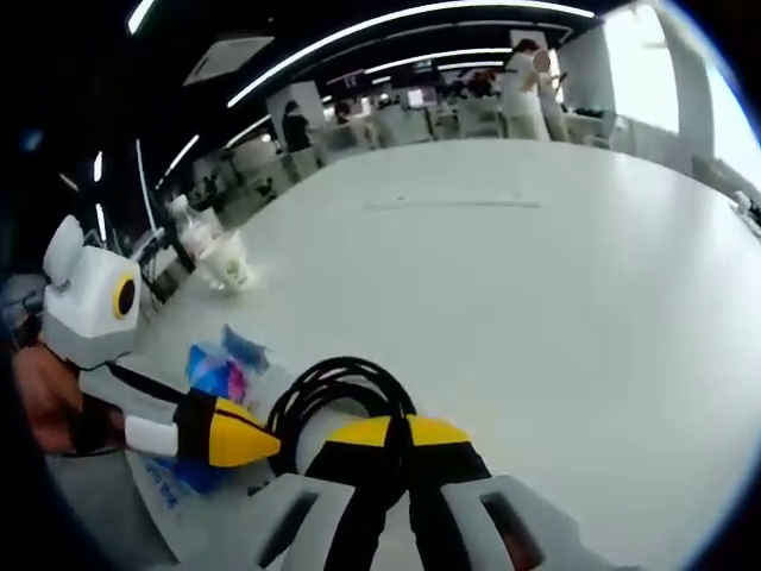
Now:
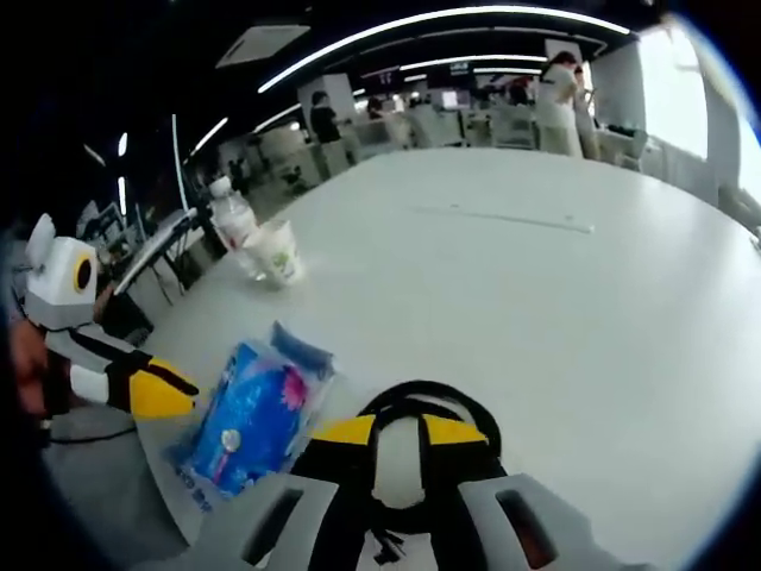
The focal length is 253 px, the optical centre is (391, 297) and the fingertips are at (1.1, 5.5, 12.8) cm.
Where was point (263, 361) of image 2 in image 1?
[211, 359]
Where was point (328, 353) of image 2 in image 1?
[261, 346]
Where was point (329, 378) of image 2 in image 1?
[265, 370]
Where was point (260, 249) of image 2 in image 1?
[215, 259]
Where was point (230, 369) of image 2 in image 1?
[187, 370]
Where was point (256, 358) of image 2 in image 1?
[205, 357]
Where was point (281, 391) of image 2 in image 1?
[226, 386]
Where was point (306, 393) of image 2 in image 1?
[245, 385]
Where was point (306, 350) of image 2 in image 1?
[246, 346]
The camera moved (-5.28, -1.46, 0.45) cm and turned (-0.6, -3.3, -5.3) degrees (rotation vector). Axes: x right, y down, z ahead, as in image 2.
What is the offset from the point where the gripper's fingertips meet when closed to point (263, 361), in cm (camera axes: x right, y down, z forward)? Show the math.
Match in image 1: (211, 359)
Lens distortion: too large to triangulate
Estimated depth ≈ 19.4 cm
Right of the camera ≈ -11.1 cm
Down from the camera ≈ 5.5 cm
Offset = (right, down, depth) − fingertips = (-11.1, 5.5, 19.4) − (1.1, 5.5, 12.8) = (-12.2, 0.0, 6.6) cm
Would the fingertips close on that exact spot? no
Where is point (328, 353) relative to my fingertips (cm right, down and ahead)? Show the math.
Match in image 1: (261, 346)
Lens distortion: too large to triangulate
Estimated depth ≈ 19.2 cm
Right of the camera ≈ -5.0 cm
Down from the camera ≈ 4.5 cm
Offset = (right, down, depth) − fingertips = (-5.0, 4.5, 19.2) − (1.1, 5.5, 12.8) = (-6.1, -1.0, 6.4) cm
Would the fingertips close on that exact spot? no
